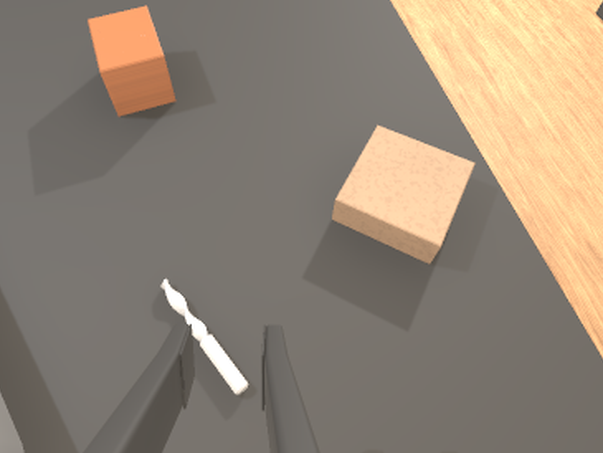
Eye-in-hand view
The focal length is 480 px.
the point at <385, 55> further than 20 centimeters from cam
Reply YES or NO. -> YES.
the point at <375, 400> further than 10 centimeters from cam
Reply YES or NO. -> YES.
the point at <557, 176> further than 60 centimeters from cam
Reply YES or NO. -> YES.
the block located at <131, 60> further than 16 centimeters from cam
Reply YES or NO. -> YES.
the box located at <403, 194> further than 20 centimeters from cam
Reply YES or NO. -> YES.
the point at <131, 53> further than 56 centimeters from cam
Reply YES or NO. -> NO.
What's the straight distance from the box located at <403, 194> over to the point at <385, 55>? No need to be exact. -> Roughly 16 centimeters.
